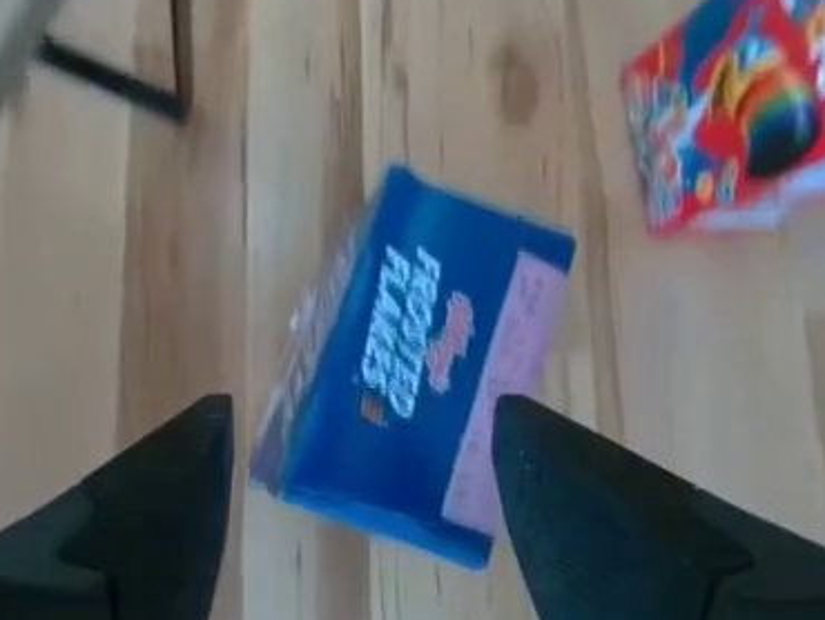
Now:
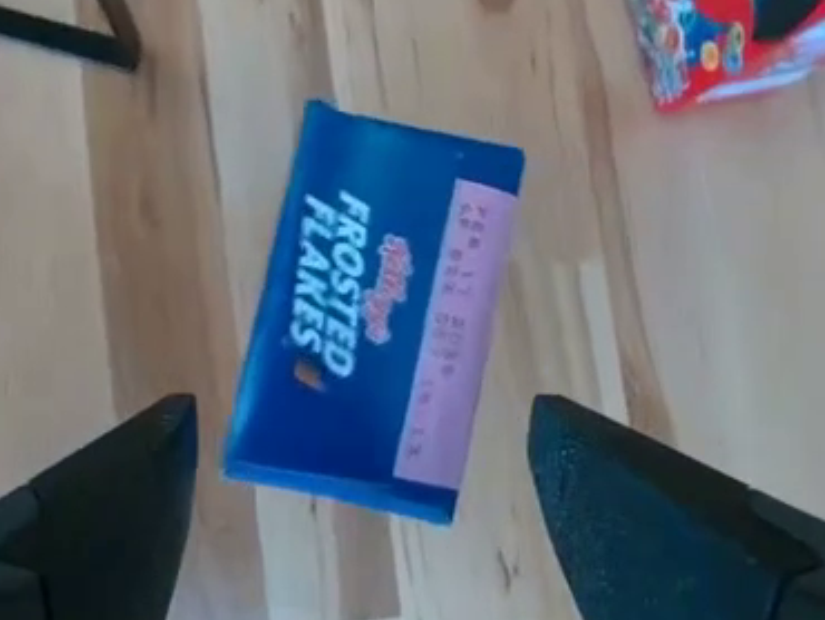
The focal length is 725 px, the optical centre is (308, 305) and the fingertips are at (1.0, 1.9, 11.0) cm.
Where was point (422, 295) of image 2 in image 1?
[480, 352]
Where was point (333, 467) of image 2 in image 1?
[386, 500]
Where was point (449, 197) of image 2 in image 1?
[512, 266]
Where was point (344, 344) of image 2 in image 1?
[408, 388]
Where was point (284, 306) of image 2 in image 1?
[355, 345]
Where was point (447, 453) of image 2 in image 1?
[487, 501]
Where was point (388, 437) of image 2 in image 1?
[439, 477]
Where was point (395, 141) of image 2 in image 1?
[467, 210]
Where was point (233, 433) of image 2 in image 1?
[292, 459]
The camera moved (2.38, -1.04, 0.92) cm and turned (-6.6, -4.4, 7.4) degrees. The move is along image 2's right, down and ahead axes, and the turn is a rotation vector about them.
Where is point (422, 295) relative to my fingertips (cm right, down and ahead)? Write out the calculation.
Match in image 1: (480, 352)
Lens distortion: small
With the camera's turn undone = (480, 352) rotated by (6.6, 4.4, -7.4) degrees = (539, 242)
Parallax in x = 539 - 422 = 117 px
Pixels from centre = 539 - 308 = 231 px
Depth = (focal length * move right - pixels from centre * move ahead) / parallax = (725 * 2.38 - 231 * 0.92) / 117 = (1725.5 - 212.52) / 117 = 1512.98 / 117 = 12.9 cm
Right of the camera = (x - centre x) * depth / focal length = (422 - 308) * 12.9 / 725 = 2.0 cm
Down from the camera = (y - centre y) * depth / focal length = (295 - 305) * 12.9 / 725 = -0.2 cm
Offset = (right, down, depth) - fingertips = (2.0, -0.2, 12.9) - (1.0, 1.9, 11.0) = (1.0, -2.1, 1.9) cm
Between the fingers? no
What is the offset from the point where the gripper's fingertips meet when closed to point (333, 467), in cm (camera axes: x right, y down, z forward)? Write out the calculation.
Match in image 1: (386, 500)
Lens distortion: small
With the camera's turn undone = (386, 500) rotated by (6.6, 4.4, -7.4) degrees = (459, 400)
Parallax in x = 459 - 333 = 126 px
Pixels from centre = 459 - 308 = 151 px
Depth = (focal length * move right - pixels from centre * move ahead) / parallax = (725 * 2.38 - 151 * 0.92) / 126 = (1725.5 - 138.92) / 126 = 1586.58 / 126 = 12.6 cm
Right of the camera = (x - centre x) * depth / focal length = (333 - 308) * 12.6 / 725 = 0.4 cm
Down from the camera = (y - centre y) * depth / focal length = (467 - 305) * 12.6 / 725 = 2.8 cm
Offset = (right, down, depth) - fingertips = (0.4, 2.8, 12.6) - (1.0, 1.9, 11.0) = (-0.6, 0.9, 1.6) cm
Between the fingers? maybe
